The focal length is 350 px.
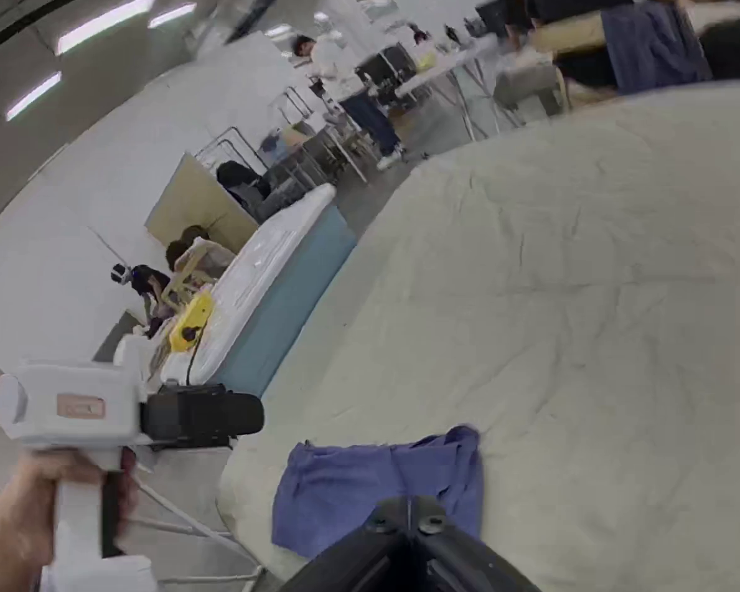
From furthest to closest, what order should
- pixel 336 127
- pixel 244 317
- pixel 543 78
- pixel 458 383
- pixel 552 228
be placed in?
pixel 336 127 > pixel 543 78 > pixel 244 317 > pixel 552 228 > pixel 458 383

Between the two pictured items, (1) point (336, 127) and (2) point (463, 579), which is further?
(1) point (336, 127)

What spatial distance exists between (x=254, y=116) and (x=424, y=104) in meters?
2.802

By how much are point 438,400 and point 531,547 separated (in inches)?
8.64

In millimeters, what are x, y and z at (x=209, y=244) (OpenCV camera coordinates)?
(-1400, -476, 2902)

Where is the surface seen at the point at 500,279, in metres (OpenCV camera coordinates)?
(0.198, -0.029, 0.514)

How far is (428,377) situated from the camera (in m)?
0.468

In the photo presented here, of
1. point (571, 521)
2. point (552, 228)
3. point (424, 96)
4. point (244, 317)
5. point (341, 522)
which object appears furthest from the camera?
point (424, 96)

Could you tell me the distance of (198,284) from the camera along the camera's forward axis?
2729 millimetres

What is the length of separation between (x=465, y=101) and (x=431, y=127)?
2.453 meters

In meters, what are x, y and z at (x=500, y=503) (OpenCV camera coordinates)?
(0.123, 0.201, 0.285)

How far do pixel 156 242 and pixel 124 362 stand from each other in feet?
15.424

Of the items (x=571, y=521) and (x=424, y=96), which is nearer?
(x=571, y=521)

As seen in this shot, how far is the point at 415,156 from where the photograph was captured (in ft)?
10.891

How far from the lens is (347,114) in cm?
342.2

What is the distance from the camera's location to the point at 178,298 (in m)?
2.717

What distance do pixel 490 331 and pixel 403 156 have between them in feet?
11.432

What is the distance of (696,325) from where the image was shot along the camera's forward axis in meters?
0.263

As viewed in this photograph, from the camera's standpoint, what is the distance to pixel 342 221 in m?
0.931

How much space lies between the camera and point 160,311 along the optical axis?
315.9cm

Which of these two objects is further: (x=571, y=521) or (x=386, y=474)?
(x=386, y=474)

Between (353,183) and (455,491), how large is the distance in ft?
13.016

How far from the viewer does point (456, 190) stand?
839mm
